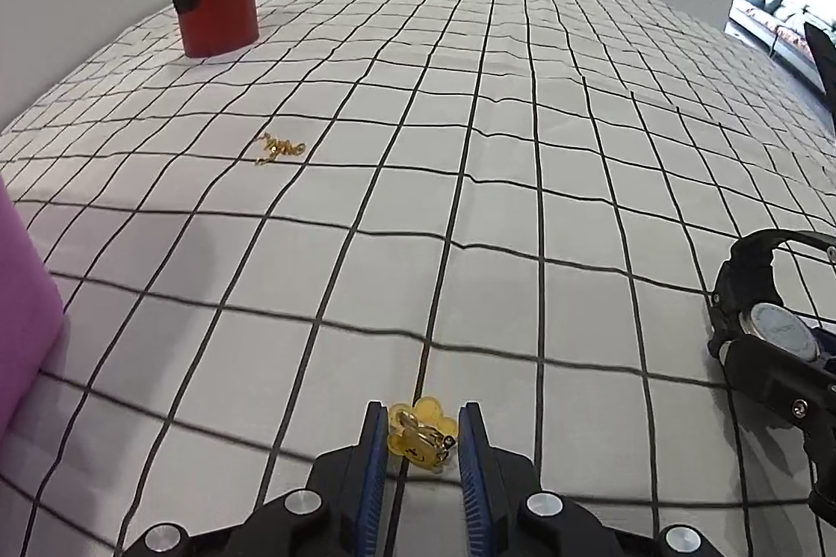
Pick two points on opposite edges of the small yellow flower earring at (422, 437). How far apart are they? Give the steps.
Real size ≈ 2.1 cm
Endpoints: (422, 469), (423, 396)
Apparent size = sqrt((423 - 422)^2 + (469 - 396)^2) = 73 px
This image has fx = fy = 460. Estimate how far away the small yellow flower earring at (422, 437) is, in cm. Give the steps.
Distance from the camera = focal length * real size / apparent size = 460 * 2.1 / 73 = 13.2 cm
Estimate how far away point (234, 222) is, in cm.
18.6
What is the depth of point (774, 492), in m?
0.116
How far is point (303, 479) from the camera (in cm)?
11.9
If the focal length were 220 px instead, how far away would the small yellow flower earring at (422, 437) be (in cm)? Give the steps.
Distance from the camera = focal length * real size / apparent size = 220 * 2.1 / 73 = 6.3 cm
